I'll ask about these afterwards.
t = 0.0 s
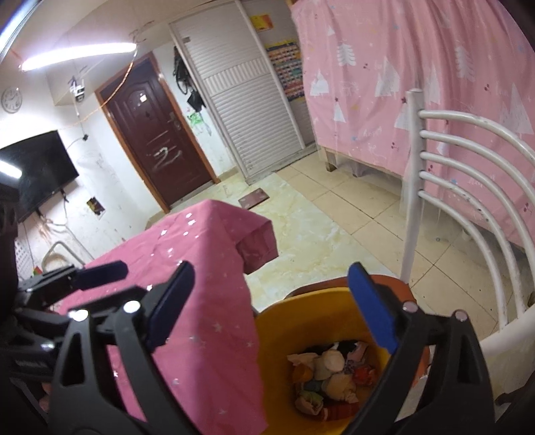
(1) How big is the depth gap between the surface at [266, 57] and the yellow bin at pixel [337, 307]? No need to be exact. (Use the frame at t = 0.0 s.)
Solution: 1371 millimetres.
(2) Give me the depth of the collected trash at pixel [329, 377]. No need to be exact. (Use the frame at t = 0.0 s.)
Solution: 290 millimetres.
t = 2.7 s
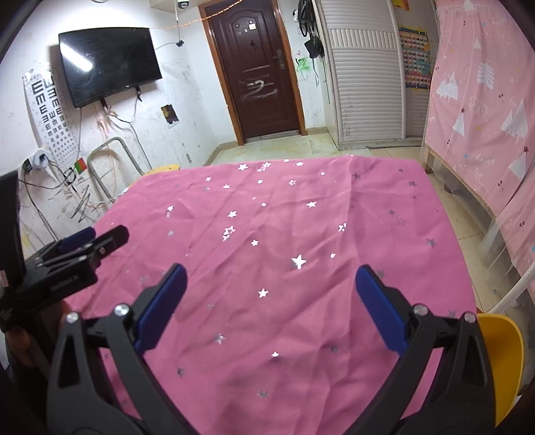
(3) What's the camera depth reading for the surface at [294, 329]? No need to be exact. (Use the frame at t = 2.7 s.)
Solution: 126 millimetres.
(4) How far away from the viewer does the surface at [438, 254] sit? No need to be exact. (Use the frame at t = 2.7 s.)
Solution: 136 millimetres.
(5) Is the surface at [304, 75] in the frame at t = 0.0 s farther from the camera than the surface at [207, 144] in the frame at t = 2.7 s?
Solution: No.
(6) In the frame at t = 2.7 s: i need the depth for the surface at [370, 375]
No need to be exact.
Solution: 86 millimetres.
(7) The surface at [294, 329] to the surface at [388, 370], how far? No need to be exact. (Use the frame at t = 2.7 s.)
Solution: 74 millimetres.
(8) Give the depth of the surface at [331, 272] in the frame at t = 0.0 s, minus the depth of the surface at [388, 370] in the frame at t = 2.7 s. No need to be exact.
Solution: 936 millimetres.
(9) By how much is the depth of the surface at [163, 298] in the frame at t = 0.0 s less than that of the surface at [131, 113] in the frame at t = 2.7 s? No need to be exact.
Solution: 1044 millimetres.
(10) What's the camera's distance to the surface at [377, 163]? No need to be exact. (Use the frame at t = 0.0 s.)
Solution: 1127 millimetres.
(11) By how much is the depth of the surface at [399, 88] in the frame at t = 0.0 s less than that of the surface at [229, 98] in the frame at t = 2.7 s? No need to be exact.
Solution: 1478 millimetres.
